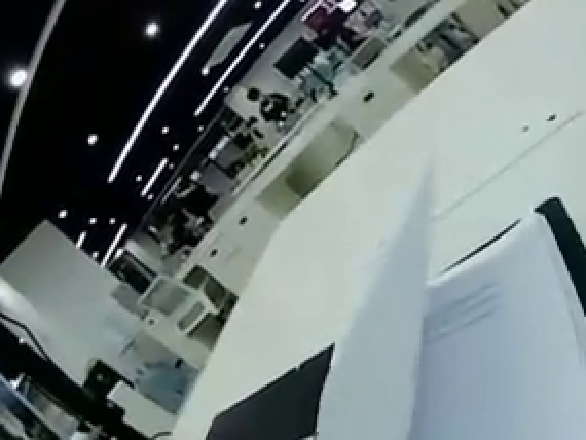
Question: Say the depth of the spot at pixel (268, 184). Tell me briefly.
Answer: Estimated at 2937 mm.

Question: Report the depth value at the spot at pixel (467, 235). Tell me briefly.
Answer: Looks like 353 mm.

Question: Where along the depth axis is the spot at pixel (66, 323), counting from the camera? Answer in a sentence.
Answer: I'd estimate 4016 mm.

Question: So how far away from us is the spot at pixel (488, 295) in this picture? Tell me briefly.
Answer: Looks like 261 mm.

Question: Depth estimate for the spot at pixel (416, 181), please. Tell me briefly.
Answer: Close to 556 mm.

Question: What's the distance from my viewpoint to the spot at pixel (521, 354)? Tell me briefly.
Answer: Roughly 199 mm from the viewpoint.

